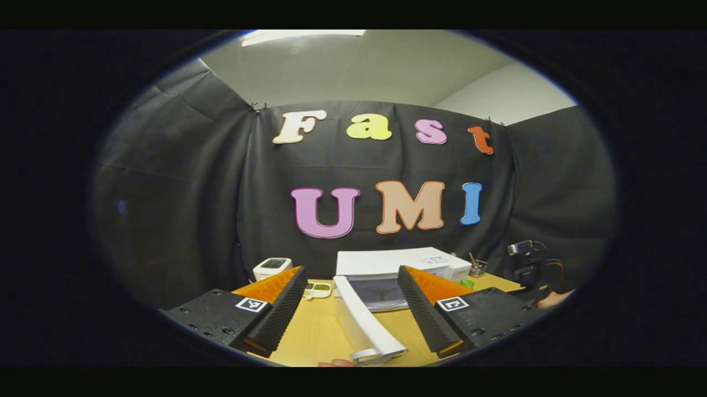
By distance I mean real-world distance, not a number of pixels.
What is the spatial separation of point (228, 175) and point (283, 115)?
0.45 m

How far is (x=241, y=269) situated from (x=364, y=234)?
673 mm

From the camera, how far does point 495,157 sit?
70.6cm

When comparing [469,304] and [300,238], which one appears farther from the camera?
[300,238]

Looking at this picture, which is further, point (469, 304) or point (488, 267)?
point (488, 267)

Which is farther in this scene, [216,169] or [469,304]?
[216,169]

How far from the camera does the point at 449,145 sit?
75.9 centimetres

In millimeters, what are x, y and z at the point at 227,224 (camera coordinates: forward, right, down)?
(678, -610, 116)

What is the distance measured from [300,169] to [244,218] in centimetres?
39.5

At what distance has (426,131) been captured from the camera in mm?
762

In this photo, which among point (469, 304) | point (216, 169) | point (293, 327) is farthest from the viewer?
point (216, 169)

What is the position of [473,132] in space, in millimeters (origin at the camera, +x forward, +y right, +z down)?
(727, 646, -434)

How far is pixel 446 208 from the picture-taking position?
2.487 feet

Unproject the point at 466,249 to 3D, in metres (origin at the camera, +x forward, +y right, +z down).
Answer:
(0.722, 0.554, 0.264)

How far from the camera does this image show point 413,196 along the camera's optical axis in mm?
764

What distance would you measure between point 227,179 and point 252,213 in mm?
232

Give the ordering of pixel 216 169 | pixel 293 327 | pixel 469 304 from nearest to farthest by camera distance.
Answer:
1. pixel 469 304
2. pixel 293 327
3. pixel 216 169

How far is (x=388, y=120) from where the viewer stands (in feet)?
2.51

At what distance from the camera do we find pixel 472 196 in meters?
0.73

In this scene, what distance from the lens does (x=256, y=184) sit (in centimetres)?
76.0

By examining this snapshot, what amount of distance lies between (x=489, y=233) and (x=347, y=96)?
1.71m

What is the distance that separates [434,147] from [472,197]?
0.34 metres

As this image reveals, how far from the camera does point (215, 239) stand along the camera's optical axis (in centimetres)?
60.1
